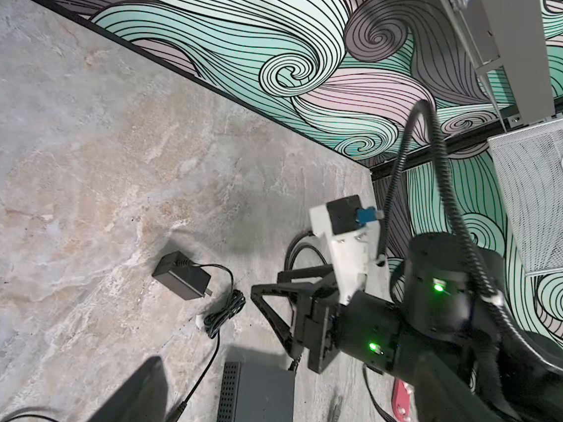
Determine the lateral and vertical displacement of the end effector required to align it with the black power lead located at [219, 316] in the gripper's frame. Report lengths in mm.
Left: 80 millimetres, then down: 228 millimetres
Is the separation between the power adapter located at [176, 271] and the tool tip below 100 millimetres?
No
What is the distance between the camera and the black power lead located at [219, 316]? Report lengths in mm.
Roughly 397 millimetres
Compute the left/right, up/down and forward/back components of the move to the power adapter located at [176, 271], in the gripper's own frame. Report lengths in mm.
Left: 116 millimetres, then down: 153 millimetres, then forward: 214 millimetres
